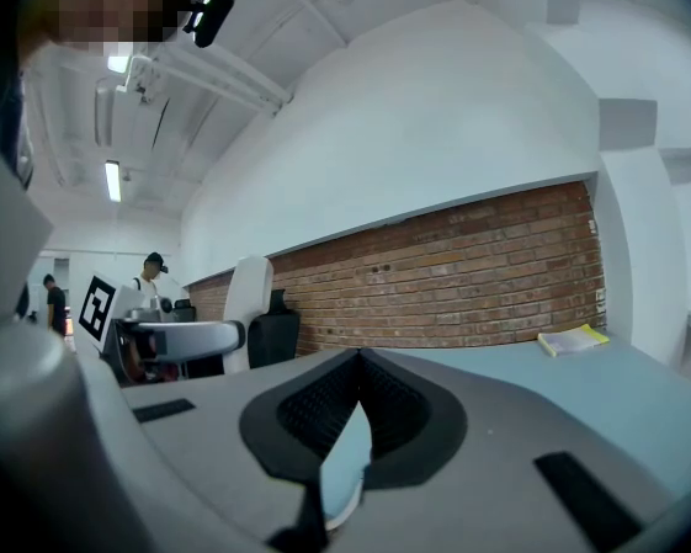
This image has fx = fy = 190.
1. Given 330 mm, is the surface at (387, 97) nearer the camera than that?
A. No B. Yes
A
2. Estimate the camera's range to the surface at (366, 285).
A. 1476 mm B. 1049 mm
B
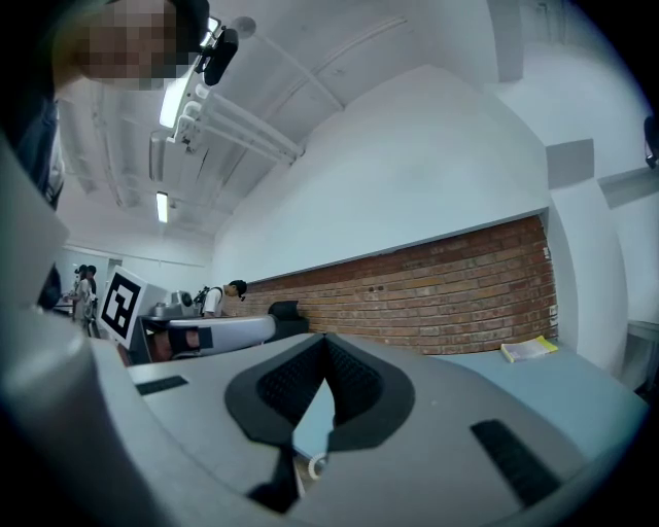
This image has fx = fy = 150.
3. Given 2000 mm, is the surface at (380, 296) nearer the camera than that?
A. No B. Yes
B
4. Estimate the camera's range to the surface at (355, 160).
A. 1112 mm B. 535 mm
A
